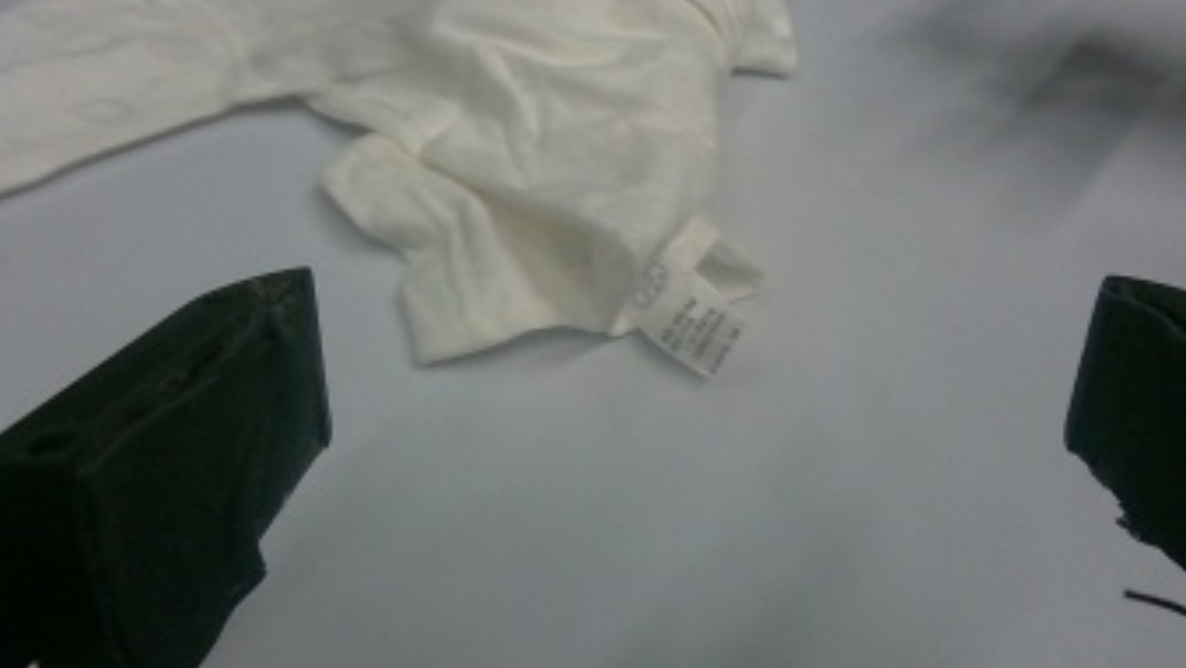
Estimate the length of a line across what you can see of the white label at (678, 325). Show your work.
True span ≈ 2.0 cm
Edge pixels: (662, 348), (708, 286)
Span in the image = √((708 − 662)² + (348 − 286)²) = 77 px
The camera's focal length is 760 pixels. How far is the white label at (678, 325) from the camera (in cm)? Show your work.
Depth = focal length × true span / span in the image = 760 × 2.0 / 77 = 19.7 cm
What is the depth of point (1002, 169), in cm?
27.9
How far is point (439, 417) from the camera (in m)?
0.18
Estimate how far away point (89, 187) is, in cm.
22.6
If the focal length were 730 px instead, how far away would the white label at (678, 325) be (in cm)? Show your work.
Depth = focal length × true span / span in the image = 730 × 2.0 / 77 = 19.0 cm
